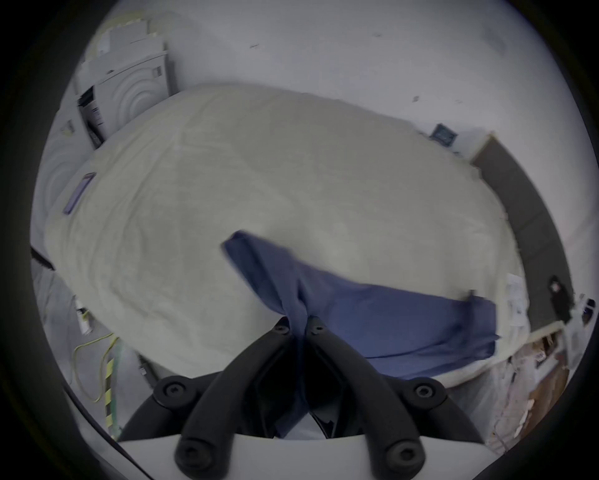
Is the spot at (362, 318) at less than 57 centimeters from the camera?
Yes
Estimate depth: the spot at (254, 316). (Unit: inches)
Roughly 8.5 inches from the viewpoint.
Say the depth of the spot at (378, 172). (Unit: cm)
The camera is 40.6 centimeters from the spot at (378, 172).
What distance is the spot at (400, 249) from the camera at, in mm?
Around 307 millimeters.
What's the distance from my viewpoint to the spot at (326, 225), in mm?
301 millimeters or so.
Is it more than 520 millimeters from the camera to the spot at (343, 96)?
Yes
